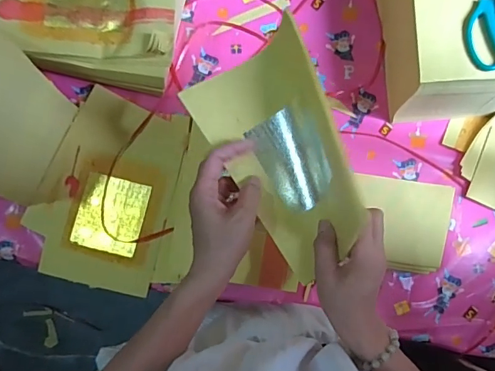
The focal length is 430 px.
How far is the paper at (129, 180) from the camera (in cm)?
62.7
